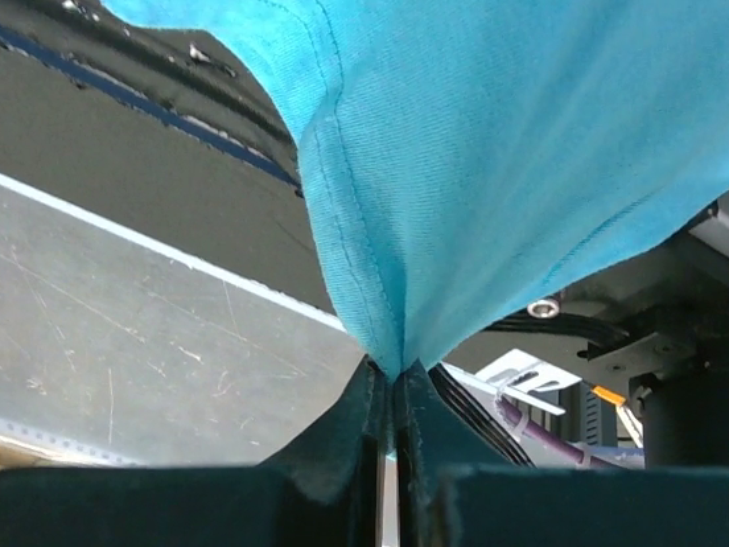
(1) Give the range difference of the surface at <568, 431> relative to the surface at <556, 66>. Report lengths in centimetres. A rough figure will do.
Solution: 15
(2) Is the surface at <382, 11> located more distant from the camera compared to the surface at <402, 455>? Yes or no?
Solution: yes
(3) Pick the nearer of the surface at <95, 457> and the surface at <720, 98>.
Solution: surface at <720, 98>
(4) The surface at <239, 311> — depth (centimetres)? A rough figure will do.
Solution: 24
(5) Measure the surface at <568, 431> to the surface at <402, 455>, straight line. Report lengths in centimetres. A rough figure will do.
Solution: 22
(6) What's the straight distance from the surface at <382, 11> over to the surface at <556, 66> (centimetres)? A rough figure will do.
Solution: 4
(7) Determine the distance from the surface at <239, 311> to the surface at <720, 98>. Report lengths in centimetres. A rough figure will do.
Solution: 18
